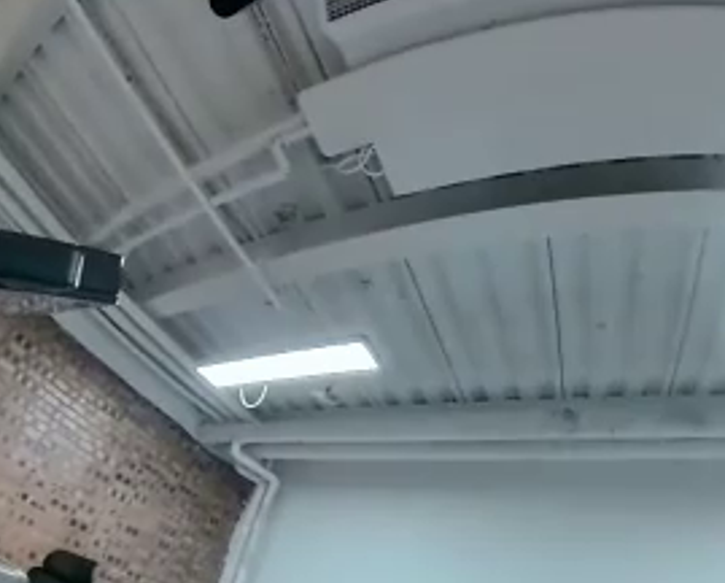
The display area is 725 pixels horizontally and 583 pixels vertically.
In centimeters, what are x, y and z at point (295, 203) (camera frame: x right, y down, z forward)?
(-31.8, -41.6, 204.2)

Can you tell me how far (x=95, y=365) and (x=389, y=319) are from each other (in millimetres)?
1895

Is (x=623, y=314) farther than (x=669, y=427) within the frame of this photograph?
Yes

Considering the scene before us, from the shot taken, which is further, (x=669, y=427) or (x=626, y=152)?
(x=669, y=427)

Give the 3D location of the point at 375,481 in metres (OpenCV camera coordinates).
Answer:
(0.062, 1.373, 2.772)

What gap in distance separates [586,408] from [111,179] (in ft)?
9.151

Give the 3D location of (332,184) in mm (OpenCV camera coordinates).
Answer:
(-136, -475, 1923)

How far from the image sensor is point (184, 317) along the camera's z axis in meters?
2.753

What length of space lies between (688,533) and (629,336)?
4.010ft

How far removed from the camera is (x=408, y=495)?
2567 mm

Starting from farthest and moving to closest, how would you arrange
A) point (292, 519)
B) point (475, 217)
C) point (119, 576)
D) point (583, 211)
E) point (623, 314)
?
point (292, 519) → point (119, 576) → point (623, 314) → point (475, 217) → point (583, 211)

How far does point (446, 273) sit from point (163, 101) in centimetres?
152.9

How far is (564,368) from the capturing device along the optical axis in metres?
2.207

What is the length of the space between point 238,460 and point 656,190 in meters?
2.859

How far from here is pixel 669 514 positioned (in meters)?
1.661

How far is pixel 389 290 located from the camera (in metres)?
2.241

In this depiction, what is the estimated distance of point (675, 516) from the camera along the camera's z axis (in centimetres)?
163.3

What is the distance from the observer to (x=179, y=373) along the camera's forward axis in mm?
2575

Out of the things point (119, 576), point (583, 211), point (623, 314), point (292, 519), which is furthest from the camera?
point (292, 519)

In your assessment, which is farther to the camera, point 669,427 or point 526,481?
point 526,481

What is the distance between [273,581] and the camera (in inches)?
96.32

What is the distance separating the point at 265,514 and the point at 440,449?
1.548 metres

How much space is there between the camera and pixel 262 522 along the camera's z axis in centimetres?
277.0
